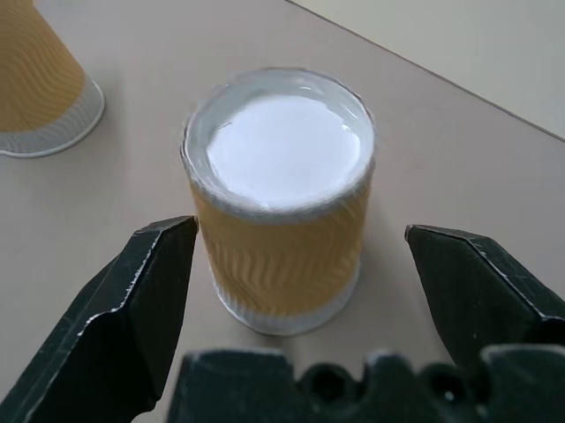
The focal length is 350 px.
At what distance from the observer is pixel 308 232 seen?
0.094 metres

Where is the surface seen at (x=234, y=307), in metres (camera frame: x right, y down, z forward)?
(-0.017, 0.037, 0.136)

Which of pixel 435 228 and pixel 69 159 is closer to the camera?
pixel 435 228

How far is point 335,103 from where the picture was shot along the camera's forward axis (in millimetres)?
106

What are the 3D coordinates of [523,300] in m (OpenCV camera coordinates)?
(0.043, 0.016, 0.061)

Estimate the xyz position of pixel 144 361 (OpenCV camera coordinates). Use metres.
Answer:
(-0.024, 0.027, 0.062)

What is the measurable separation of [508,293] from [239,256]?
0.068m

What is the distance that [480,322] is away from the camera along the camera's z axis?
0.070 meters

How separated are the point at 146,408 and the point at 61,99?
0.185 meters

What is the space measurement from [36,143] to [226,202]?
0.165 metres

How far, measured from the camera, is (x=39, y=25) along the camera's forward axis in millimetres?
171

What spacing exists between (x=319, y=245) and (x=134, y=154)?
0.141 meters

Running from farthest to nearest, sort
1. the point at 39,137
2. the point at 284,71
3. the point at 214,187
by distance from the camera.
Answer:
the point at 39,137, the point at 284,71, the point at 214,187

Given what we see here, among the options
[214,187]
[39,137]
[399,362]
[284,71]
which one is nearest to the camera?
[399,362]

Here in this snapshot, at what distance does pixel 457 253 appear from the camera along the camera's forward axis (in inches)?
3.06

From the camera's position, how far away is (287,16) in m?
0.264

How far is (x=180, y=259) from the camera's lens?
0.282 feet

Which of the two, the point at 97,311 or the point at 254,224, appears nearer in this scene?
the point at 97,311

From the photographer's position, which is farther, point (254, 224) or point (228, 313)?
point (228, 313)

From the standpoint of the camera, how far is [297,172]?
9.4cm

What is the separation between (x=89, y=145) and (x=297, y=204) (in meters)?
0.165

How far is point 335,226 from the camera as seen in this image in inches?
3.82

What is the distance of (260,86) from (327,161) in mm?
36
